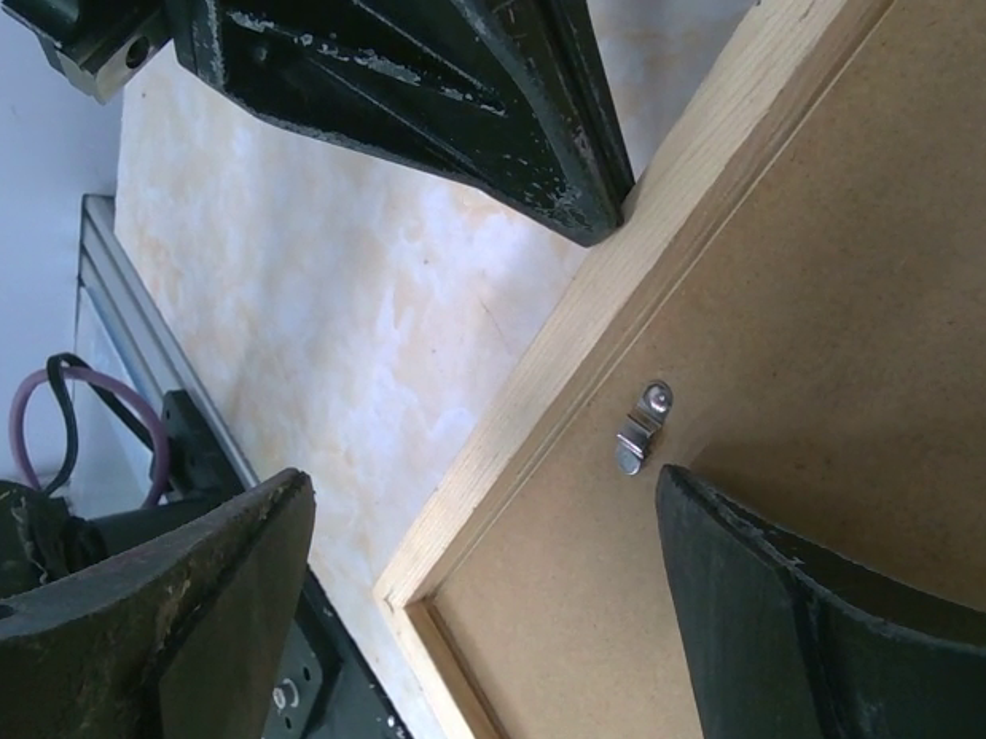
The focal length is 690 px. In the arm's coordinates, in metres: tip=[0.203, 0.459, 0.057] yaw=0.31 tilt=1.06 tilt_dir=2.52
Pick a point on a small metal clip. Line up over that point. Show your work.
Small metal clip: at (645, 418)
Spot straight below the gripper: (579, 462)
Offset right in the picture ≈ 0.020 m
Offset up in the picture ≈ 0.013 m
Picture right, in the arm's axes = (cos(yaw), sin(yaw)) = (cos(0.31), sin(0.31)) = (0.952, 0.305)
Picture up, in the arm's axes = (-sin(yaw), cos(yaw)) = (-0.305, 0.952)
Move = offset right * picture right + offset up * picture up = 0.020 * (0.952, 0.305) + 0.013 * (-0.305, 0.952) = (0.015, 0.018) m
New position = tip + move = (0.203, 0.459) + (0.015, 0.018) = (0.218, 0.477) m
Length of the move = sqrt(0.015^2 + 0.018^2) = 0.023 m
Lined up to begin with (within 0.02 m)? 0.023 >= 0.02, so no
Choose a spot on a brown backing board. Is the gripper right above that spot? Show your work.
Brown backing board: at (908, 341)
Spot straight below the gripper: (579, 462)
Offset right in the picture ≈ 0.072 m
Offset up in the picture ≈ 0.032 m
Picture right, in the arm's axes = (cos(yaw), sin(yaw)) = (cos(0.31), sin(0.31)) = (0.952, 0.305)
Picture up, in the arm's axes = (-sin(yaw), cos(yaw)) = (-0.305, 0.952)
Move = offset right * picture right + offset up * picture up = 0.072 * (0.952, 0.305) + 0.032 * (-0.305, 0.952) = (0.059, 0.052) m
New position = tip + move = (0.203, 0.459) + (0.059, 0.052) = (0.262, 0.511) m
Length of the move = sqrt(0.059^2 + 0.052^2) = 0.079 m
Lined up (within 0.02 m)? 0.079 >= 0.02, so no
